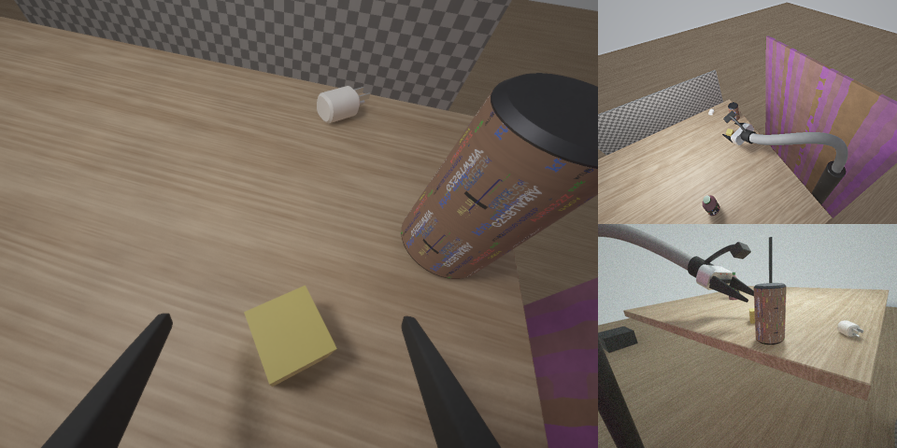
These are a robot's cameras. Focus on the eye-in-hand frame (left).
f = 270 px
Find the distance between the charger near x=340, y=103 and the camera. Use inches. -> 10.9
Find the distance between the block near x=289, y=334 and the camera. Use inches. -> 5.5
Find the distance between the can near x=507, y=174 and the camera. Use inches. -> 4.8
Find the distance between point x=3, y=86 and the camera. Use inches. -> 12.0
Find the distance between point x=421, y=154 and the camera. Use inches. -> 10.9
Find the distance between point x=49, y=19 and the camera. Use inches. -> 24.0
